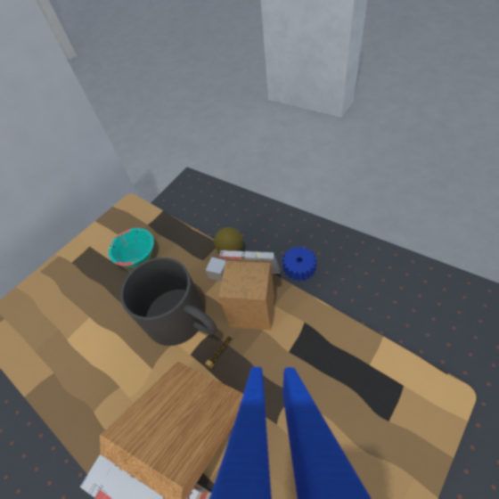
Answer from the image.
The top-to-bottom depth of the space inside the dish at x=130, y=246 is 1.9 centimetres.
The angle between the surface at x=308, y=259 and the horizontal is 1 deg.
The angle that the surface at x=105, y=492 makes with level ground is 0 deg.
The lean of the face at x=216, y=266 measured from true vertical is 89 deg.
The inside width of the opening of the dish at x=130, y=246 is 6.0 centimetres.
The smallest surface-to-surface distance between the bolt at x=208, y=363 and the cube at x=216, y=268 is 8.3 centimetres.
